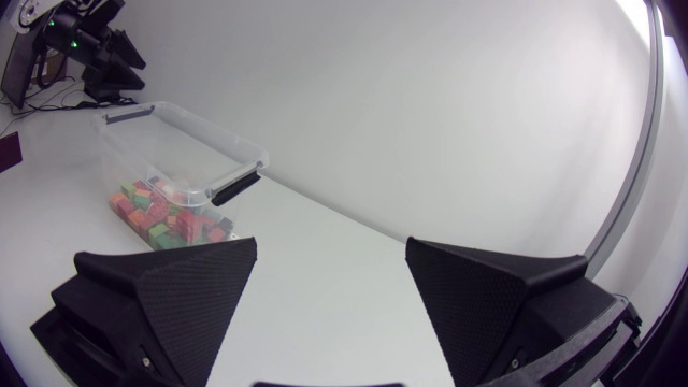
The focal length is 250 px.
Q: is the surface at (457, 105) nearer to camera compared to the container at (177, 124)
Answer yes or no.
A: No
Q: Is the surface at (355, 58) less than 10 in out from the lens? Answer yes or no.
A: No
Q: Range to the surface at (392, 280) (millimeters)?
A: Close to 491 mm.
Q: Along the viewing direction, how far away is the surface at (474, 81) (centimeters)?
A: Depth: 48.5 cm.
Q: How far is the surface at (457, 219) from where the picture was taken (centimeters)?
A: 60.7 cm, roughly.
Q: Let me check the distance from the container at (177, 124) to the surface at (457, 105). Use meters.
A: Around 0.614 m, point to point.
